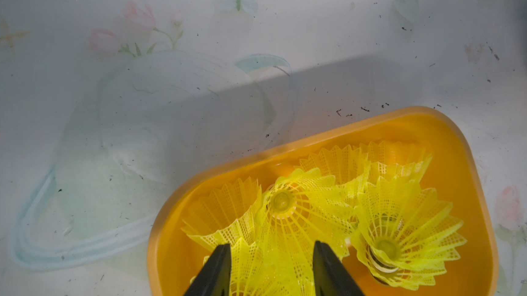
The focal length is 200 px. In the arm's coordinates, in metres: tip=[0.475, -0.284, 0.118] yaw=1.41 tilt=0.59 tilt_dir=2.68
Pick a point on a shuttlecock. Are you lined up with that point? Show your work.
Shuttlecock: at (271, 269)
Going straight down, the gripper lands at: (258, 214)
Gap right in the picture ≈ 0.009 m
Gap up in the picture ≈ -0.034 m
Picture right, in the arm's axes = (cos(yaw), sin(yaw)) = (cos(1.41), sin(1.41)) = (0.160, 0.987)
Picture up, in the arm's axes = (-sin(yaw), cos(yaw)) = (-0.987, 0.160)
Move = gap right · picture right + gap up · picture up = 0.009 · (0.160, 0.987) + (-0.034) · (-0.987, 0.160) = (0.035, 0.003) m
Target = tip + move = (0.475, -0.284) + (0.035, 0.003) = (0.510, -0.281) m
Distance to move = √(0.035² + 0.003²) = 0.035 m
Lined up (within 0.02 m)? 0.035 ≥ 0.02, so no
